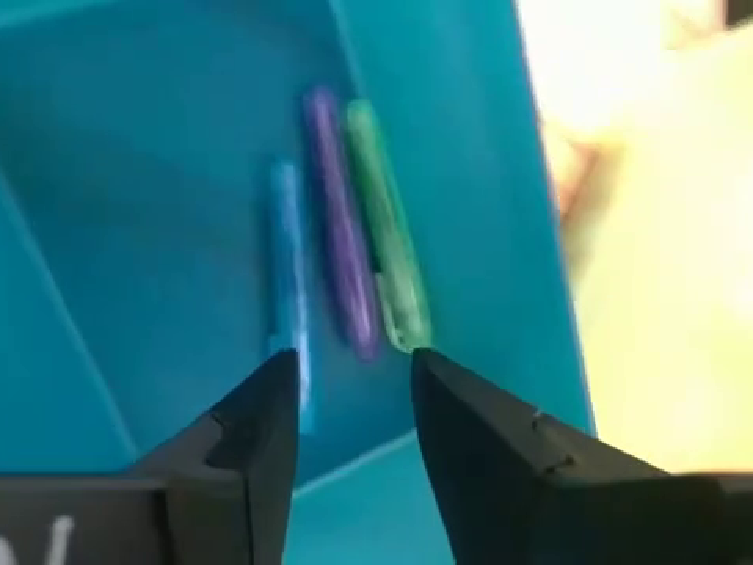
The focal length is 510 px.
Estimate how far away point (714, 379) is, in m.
0.24
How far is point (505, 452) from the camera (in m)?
0.07
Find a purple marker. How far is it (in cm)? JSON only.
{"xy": [339, 220], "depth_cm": 16.3}
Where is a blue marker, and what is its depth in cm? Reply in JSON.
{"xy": [289, 283], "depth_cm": 16.9}
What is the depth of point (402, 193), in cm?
16.4
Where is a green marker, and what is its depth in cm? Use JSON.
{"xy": [385, 228], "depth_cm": 16.5}
